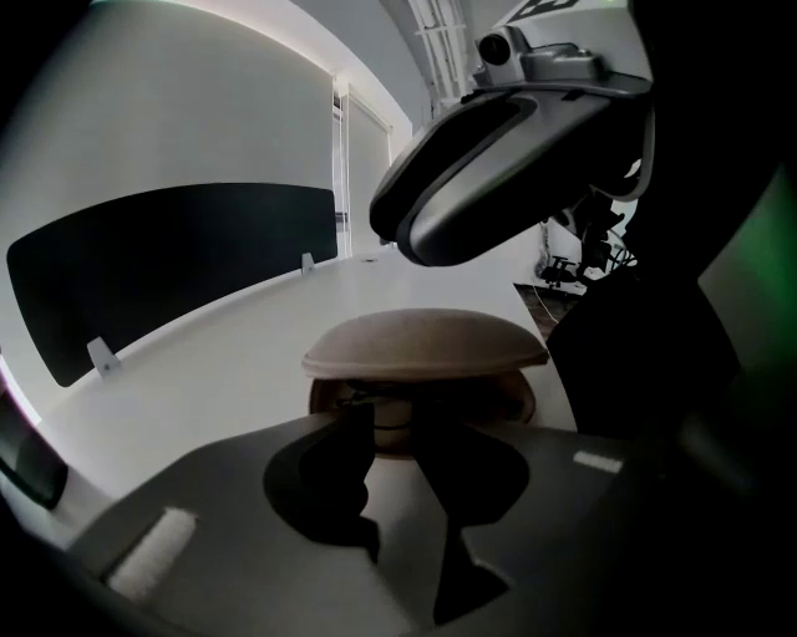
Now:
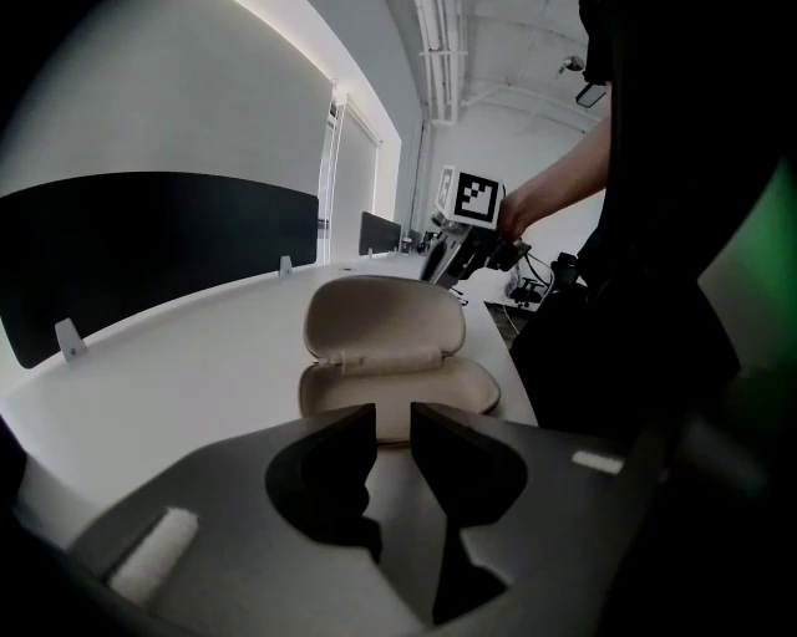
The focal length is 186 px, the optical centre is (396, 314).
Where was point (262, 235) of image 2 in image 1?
[280, 236]
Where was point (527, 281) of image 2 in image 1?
[557, 260]
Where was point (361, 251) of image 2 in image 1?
[382, 241]
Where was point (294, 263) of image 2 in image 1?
[316, 259]
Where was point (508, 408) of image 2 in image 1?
[539, 402]
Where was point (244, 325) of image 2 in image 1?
[269, 326]
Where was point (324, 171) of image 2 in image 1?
[336, 164]
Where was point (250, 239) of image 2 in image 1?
[270, 241]
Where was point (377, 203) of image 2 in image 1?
hidden
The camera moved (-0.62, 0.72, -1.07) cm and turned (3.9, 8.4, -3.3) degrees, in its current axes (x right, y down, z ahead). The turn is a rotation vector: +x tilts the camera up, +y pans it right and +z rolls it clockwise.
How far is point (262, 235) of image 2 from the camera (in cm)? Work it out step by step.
Same point in image 1: (280, 236)
Lens distortion: too large to triangulate
Depth by eye: about 40.7 cm
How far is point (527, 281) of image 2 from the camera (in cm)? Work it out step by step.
Same point in image 1: (557, 260)
Lens distortion: too large to triangulate
Depth by eye: about 248.4 cm
